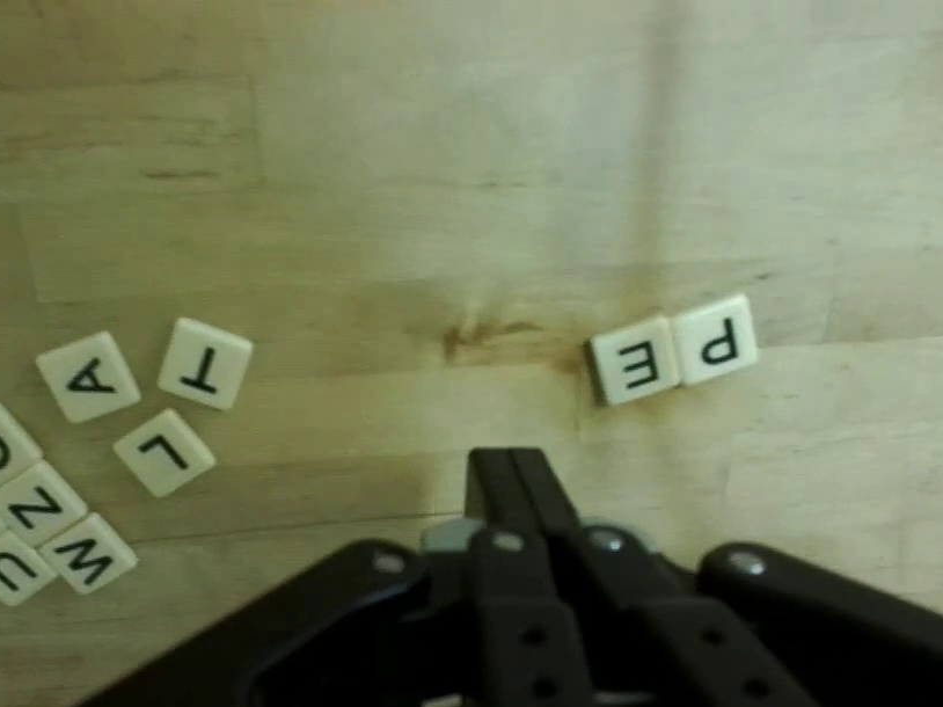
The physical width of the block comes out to 2 cm.
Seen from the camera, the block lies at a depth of 20 cm.
